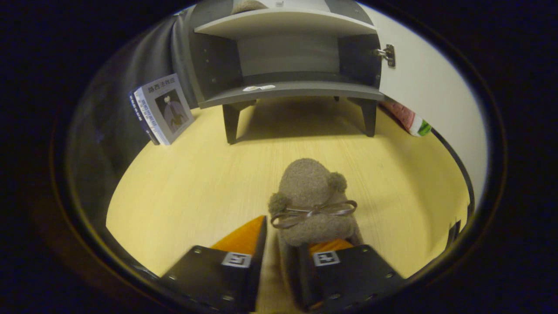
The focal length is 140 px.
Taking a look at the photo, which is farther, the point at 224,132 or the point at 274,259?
the point at 224,132

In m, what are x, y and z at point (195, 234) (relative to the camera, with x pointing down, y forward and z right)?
(0.132, 0.169, -0.141)

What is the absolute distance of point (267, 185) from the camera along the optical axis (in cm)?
23.3

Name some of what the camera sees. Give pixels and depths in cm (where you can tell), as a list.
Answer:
- book [163,109]
- shoe cabinet [287,56]: 35.0 cm
- wooden floor [183,192]: 23.0 cm
- fuzzy slipper [311,200]

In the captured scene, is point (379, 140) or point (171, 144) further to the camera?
point (171, 144)

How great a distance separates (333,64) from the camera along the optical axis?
0.365 metres

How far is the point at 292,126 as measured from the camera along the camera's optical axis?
349mm

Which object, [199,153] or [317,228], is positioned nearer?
[317,228]

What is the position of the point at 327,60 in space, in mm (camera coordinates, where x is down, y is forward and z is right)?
(-408, 356, 155)

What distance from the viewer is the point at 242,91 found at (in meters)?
0.221

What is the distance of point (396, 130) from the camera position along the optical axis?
12.68 inches

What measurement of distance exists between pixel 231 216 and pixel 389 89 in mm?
369

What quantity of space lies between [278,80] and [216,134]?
0.759 ft

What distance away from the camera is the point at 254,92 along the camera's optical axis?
206 mm

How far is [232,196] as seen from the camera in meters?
0.221

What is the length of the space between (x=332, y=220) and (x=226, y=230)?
0.520 ft

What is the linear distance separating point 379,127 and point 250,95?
1.155 feet

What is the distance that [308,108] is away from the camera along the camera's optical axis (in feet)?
1.381
